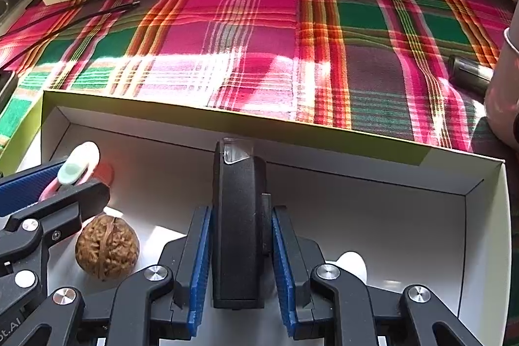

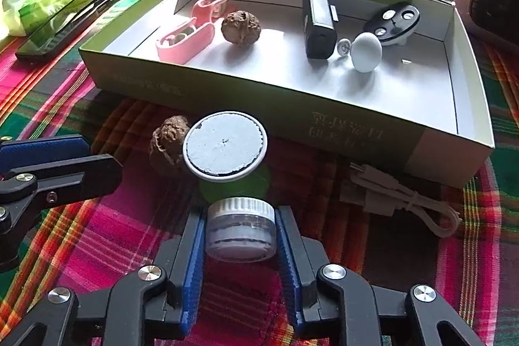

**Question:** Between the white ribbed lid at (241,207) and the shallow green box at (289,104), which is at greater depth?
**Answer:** shallow green box

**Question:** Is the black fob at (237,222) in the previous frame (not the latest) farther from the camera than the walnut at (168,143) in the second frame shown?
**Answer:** No

